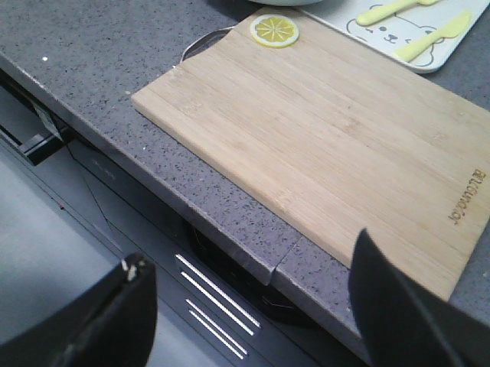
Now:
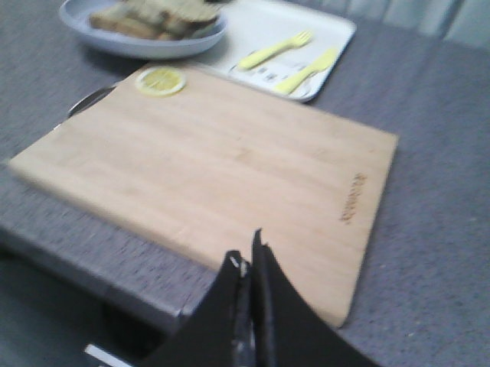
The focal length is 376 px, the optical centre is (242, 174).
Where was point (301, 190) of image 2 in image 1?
[410, 176]
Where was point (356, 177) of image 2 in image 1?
[474, 174]
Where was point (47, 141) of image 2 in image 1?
[166, 80]
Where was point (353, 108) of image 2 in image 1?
[480, 90]
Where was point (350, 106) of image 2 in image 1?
[477, 86]
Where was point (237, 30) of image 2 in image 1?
out of view
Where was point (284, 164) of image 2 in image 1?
[395, 143]
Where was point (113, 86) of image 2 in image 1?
[227, 29]
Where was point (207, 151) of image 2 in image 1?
[316, 116]
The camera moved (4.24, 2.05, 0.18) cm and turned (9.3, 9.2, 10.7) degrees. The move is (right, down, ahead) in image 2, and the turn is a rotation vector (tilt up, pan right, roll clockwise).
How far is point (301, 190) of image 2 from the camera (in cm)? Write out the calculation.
Same point in image 1: (410, 176)
Lens distortion: small
Without the rotation = (410, 176) rotated by (-9.3, -9.2, -10.7) degrees = (346, 211)
Disparity in x = 346 - 301 = 45 px
Pixels from centre = 346 - 242 = 104 px
Depth = (focal length · move right - pixels from centre · move ahead) / disparity = (376 · 4.24 - 104 · 0.18) / 45 = (1594.24 - 18.72) / 45 = 1575.52 / 45 = 35.0 cm
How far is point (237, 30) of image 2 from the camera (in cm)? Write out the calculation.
Same point in image 1: out of view, so can't triangulate
Estimated depth ≈ 62.5 cm
